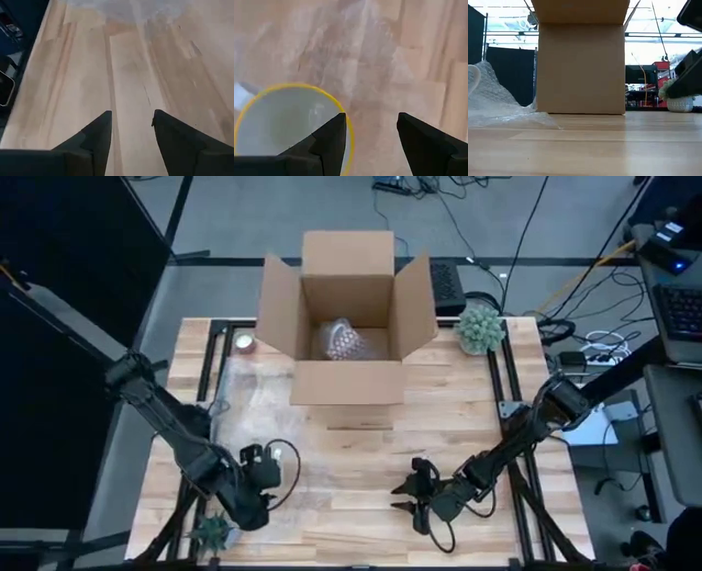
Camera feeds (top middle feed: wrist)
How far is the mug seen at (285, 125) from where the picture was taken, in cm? 22.1 cm
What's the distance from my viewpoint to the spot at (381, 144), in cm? 23.0 cm
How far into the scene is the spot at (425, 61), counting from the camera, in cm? 24.5 cm
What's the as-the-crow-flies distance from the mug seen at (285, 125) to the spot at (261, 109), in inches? 1.4 in
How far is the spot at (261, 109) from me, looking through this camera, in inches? 8.7 in
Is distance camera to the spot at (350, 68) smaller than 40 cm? Yes
